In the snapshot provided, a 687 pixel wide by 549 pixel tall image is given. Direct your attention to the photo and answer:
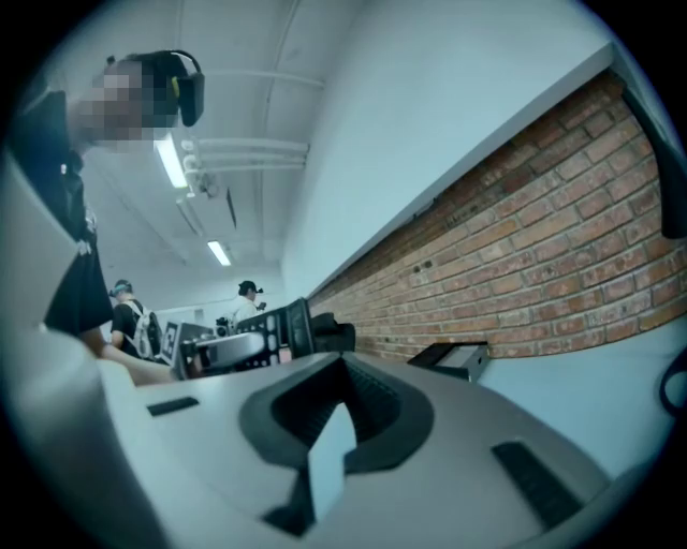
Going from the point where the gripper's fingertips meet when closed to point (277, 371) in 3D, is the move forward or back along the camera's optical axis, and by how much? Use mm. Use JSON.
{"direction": "back", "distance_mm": 26}

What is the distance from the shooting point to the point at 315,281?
67.66 inches

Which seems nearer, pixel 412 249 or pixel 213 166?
pixel 412 249

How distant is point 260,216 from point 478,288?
3299 millimetres

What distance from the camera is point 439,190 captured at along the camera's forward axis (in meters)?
0.50

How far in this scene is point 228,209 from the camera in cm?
190.0

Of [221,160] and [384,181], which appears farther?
[221,160]

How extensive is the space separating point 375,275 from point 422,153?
27.84 inches

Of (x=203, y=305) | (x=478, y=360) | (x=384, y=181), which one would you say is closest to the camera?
(x=478, y=360)

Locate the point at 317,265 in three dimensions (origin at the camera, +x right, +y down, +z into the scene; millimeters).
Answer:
(-271, -90, 1592)

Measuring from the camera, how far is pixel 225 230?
228.0 cm

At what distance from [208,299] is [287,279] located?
7.849ft

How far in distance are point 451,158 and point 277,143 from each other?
5.611ft

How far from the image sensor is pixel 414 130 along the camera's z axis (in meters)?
0.46

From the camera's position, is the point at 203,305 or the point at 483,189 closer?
the point at 483,189

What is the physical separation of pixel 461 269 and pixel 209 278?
5.28m

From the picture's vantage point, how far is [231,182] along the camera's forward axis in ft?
6.38

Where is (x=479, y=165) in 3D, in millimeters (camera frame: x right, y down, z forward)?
(469, -379, 398)

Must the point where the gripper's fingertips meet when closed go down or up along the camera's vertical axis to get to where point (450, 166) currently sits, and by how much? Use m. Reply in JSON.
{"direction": "up", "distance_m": 0.386}

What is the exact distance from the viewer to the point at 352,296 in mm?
1302

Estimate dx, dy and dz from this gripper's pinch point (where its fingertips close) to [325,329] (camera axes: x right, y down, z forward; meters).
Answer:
(-0.132, 0.363, 1.062)

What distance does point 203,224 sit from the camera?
1953 millimetres

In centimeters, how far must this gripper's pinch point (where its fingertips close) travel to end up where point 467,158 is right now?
60.0

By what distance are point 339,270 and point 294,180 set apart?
1.69 meters

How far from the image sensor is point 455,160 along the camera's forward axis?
1.211ft

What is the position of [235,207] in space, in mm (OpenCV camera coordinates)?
(-1925, -1189, 2422)

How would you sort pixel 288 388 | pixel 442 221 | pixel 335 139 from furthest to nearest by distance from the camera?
pixel 335 139 → pixel 442 221 → pixel 288 388
